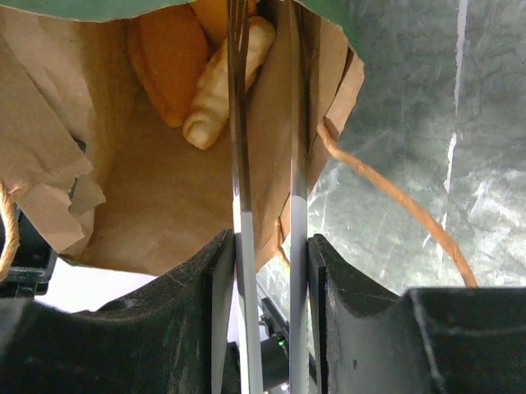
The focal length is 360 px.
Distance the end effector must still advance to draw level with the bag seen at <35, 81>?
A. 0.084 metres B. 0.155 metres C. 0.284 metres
A.
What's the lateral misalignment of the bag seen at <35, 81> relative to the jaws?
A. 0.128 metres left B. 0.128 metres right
A.
